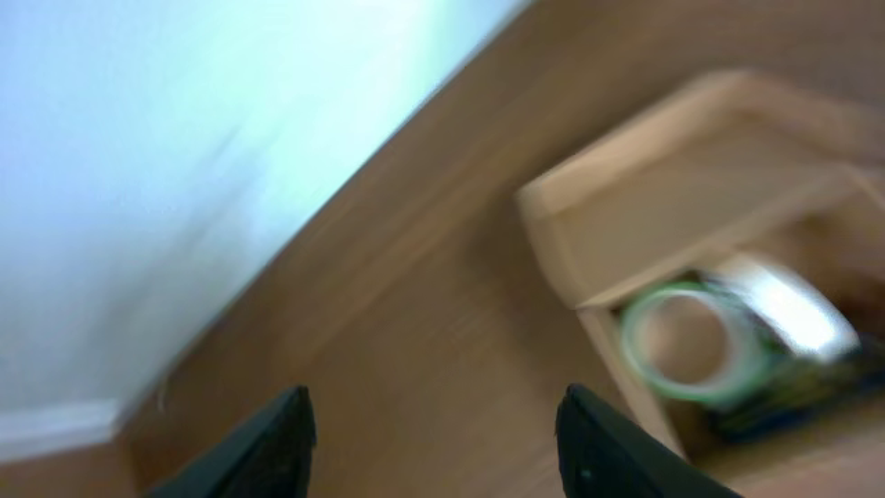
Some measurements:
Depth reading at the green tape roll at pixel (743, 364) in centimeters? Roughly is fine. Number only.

36

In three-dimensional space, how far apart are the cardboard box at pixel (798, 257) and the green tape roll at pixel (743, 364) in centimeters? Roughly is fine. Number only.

10

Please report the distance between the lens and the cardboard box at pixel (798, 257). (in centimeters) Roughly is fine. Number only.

36

